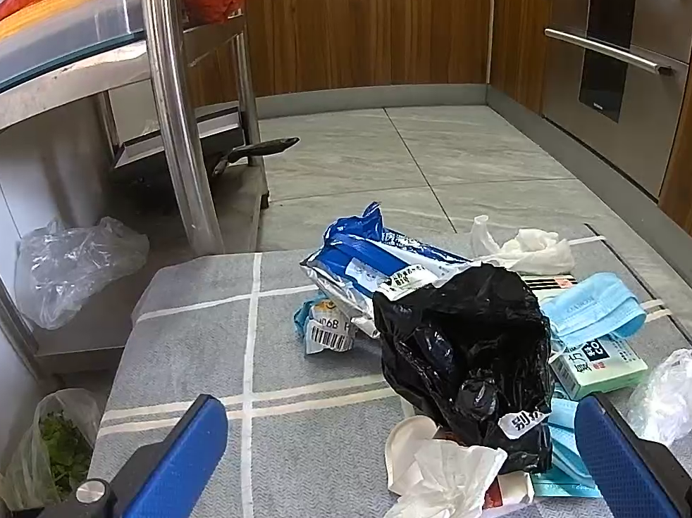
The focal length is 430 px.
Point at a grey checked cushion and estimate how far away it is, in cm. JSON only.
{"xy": [196, 357], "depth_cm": 32.2}
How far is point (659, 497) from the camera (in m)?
0.065
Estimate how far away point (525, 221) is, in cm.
94.1
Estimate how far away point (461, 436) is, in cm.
21.2
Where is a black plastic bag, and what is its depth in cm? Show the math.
Location: (467, 357)
Opposite edges: (381, 369), (550, 367)
Size in the image = √((550 - 381)² + (369 - 367)²) = 169 px
Real size ≈ 8.8 cm
Depth = focal length × real size / size in the image = 430 × 8.8 / 169 = 22.4 cm
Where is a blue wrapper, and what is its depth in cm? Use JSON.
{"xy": [368, 262], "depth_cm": 32.9}
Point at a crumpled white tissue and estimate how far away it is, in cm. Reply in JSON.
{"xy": [442, 515], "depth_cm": 19.7}
